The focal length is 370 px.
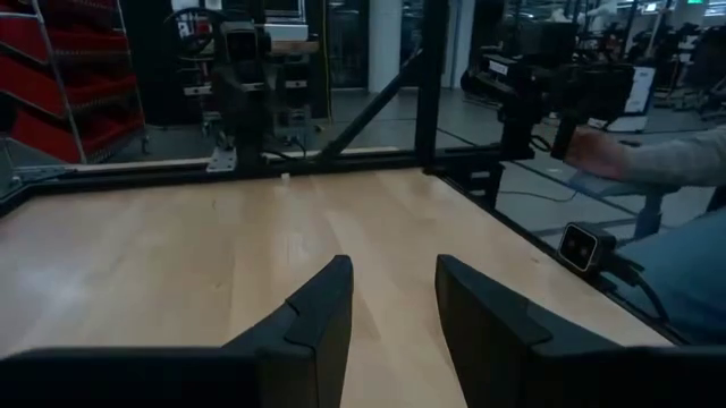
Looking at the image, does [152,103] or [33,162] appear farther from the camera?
[152,103]

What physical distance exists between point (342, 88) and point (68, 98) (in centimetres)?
356.2

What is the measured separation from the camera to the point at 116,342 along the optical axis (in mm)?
323

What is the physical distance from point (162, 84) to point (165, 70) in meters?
0.133

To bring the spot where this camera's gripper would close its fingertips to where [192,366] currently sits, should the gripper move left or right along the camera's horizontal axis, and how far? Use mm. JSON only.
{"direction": "left", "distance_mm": 26}

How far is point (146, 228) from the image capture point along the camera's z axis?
0.528 meters

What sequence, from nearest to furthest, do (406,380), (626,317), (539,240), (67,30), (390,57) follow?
(406,380) → (626,317) → (539,240) → (67,30) → (390,57)

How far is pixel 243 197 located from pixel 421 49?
44.1cm

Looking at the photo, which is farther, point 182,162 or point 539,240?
point 182,162

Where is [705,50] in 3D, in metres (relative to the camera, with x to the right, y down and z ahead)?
(3.406, -1.580, 3.656)

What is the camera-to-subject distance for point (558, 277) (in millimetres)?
425

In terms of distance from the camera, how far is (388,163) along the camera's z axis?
795mm

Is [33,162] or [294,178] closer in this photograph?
[294,178]

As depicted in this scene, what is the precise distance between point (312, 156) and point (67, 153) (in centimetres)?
259.9

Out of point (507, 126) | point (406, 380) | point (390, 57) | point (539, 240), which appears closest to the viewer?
point (406, 380)

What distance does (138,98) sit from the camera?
11.309 ft

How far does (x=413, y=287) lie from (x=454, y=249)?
106 millimetres

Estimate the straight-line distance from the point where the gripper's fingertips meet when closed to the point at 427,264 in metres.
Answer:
0.345

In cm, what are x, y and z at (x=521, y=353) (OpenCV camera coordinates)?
(2.6, 2.4, 6.1)

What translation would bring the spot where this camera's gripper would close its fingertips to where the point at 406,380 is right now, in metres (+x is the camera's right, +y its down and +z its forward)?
(0.023, 0.118, 0.180)

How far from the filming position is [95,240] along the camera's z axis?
49.2cm

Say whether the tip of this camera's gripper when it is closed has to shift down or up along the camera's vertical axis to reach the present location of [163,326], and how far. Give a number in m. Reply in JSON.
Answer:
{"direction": "down", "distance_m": 0.093}

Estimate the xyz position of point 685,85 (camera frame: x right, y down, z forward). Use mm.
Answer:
(3335, -1274, 3785)

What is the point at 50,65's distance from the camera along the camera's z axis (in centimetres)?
225.8

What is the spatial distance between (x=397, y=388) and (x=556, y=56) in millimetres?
707

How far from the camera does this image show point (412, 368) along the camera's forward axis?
0.300m

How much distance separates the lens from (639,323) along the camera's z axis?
0.353m
